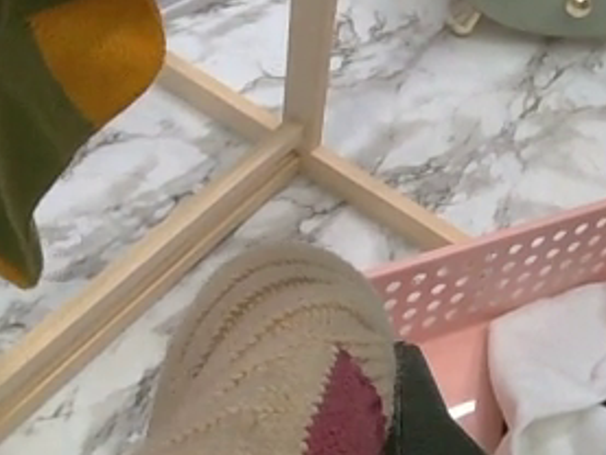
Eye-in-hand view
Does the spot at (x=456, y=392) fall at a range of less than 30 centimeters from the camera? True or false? false
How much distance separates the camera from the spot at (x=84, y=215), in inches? roughly 21.4 inches
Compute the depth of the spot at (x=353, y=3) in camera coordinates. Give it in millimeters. roughly 696 millimeters
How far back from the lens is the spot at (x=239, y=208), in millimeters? roughly 535 millimeters
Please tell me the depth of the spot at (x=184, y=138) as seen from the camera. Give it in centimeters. roughly 59.0 centimeters
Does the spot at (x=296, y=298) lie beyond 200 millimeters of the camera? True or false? false
